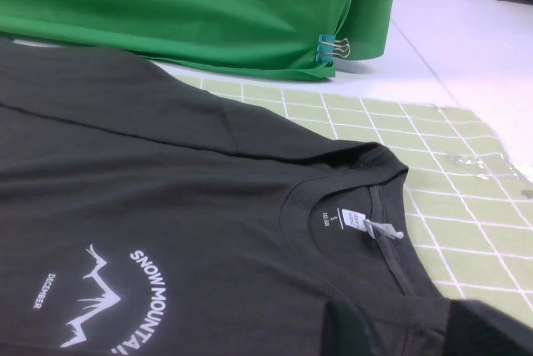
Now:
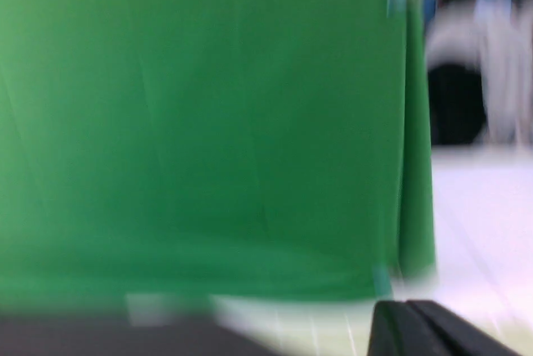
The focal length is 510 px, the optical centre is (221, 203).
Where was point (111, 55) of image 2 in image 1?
out of view
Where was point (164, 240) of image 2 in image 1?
out of view
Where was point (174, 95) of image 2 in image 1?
out of view
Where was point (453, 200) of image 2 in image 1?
[400, 22]
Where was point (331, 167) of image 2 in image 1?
out of view
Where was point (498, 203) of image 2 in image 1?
[445, 32]
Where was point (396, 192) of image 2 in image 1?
out of view
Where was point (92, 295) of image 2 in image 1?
out of view
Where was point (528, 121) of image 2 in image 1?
out of view
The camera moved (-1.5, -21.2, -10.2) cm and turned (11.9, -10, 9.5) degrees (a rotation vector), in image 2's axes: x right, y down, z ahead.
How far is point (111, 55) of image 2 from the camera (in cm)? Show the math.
In image 1: out of view, so can't triangulate
Depth by eye ~ 65.8 cm
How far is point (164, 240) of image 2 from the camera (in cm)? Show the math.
In image 1: out of view, so can't triangulate
Depth by eye ~ 76.3 cm
